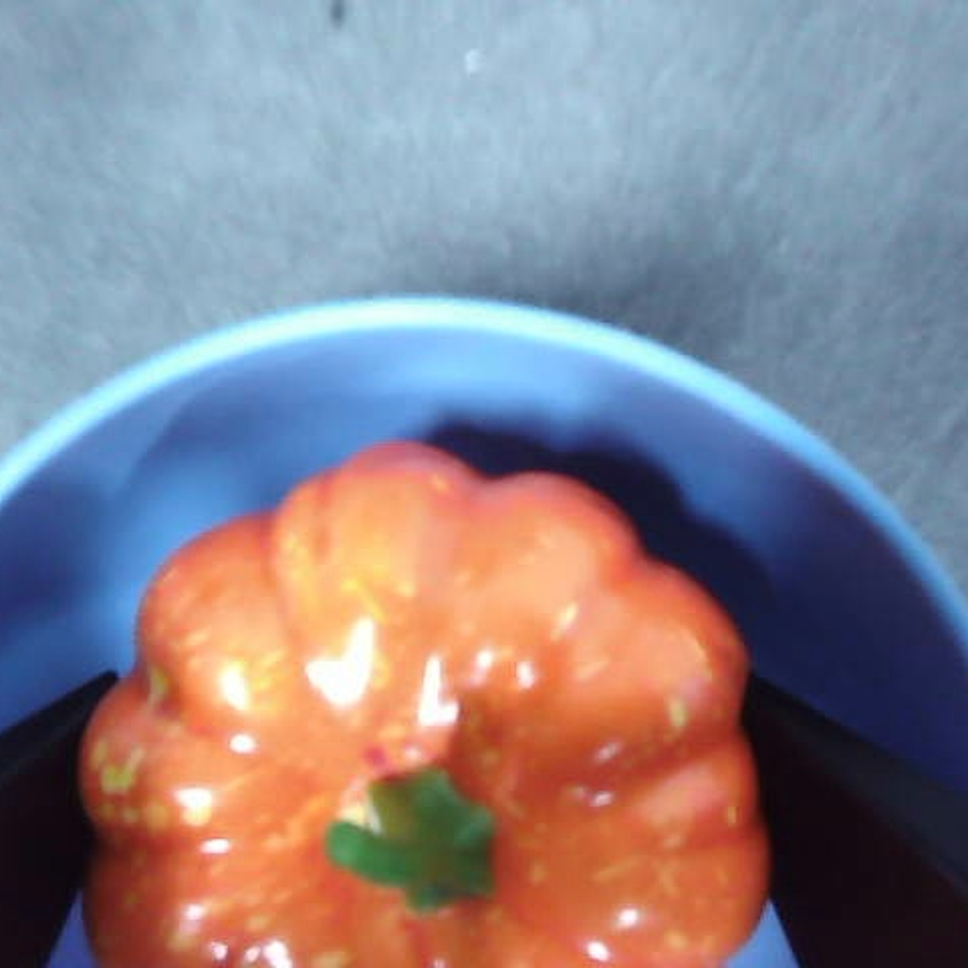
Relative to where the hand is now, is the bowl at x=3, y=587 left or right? left
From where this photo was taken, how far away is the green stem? roughly 8.8 centimetres
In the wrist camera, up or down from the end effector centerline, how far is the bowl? up: 1.8 centimetres
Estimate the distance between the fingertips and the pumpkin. roughly 3.3 centimetres
